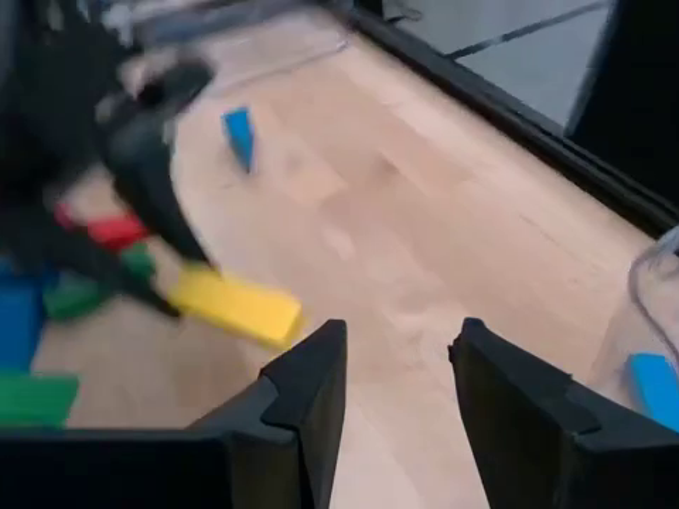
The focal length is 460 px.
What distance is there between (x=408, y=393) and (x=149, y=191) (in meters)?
0.181

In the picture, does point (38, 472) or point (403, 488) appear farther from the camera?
point (403, 488)

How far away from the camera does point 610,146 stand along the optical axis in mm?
1438

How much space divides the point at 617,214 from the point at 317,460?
1.188 ft

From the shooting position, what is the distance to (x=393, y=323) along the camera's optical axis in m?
0.305

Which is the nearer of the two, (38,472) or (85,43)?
(38,472)

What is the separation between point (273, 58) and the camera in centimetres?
55.9

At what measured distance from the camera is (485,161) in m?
0.403

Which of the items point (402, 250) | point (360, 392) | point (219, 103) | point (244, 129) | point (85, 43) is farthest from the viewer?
point (219, 103)

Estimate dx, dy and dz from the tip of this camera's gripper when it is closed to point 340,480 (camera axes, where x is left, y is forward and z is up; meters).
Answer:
(0.016, 0.135, -0.101)

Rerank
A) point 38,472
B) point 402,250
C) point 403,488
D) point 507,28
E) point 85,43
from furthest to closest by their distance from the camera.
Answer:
point 507,28, point 402,250, point 403,488, point 85,43, point 38,472

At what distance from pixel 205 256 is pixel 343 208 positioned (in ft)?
0.500

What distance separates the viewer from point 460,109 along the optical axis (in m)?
0.458

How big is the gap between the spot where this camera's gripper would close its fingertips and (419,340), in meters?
0.192

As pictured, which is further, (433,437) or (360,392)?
(360,392)

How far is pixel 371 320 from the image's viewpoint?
0.307 metres

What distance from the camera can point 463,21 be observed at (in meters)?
2.454

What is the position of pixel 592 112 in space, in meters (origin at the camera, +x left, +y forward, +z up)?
(-0.833, 1.465, 0.469)

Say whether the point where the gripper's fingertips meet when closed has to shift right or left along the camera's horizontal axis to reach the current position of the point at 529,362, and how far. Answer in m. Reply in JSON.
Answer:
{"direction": "right", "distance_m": 0.017}

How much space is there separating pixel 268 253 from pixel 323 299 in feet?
0.205

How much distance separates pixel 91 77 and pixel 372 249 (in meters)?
0.223

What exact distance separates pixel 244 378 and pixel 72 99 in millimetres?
184

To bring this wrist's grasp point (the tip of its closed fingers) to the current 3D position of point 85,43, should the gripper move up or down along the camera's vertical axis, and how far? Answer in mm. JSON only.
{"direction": "up", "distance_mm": 92}

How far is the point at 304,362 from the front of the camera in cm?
7.9

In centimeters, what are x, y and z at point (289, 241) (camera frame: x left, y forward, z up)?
(3.9, 36.2, 1.0)

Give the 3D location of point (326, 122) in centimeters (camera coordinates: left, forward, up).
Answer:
(1.3, 46.3, 13.3)

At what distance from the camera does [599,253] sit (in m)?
0.326
